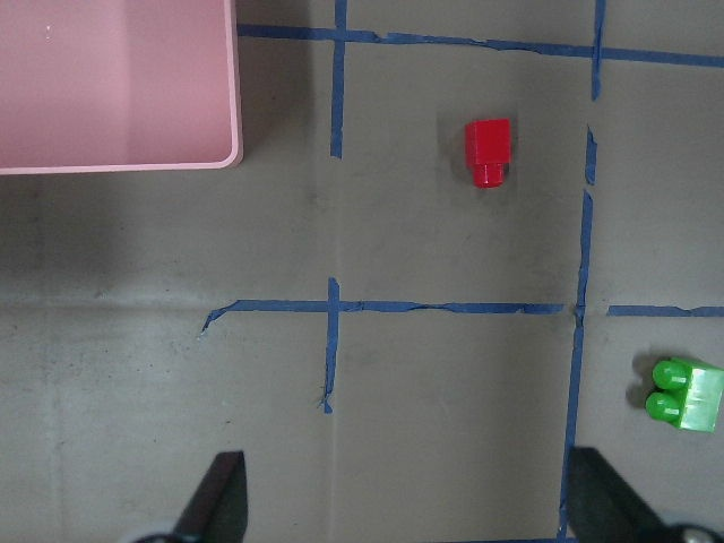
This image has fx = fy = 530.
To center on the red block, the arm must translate right.
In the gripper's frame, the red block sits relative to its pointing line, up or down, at five inches up.
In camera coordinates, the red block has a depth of eighteen inches.
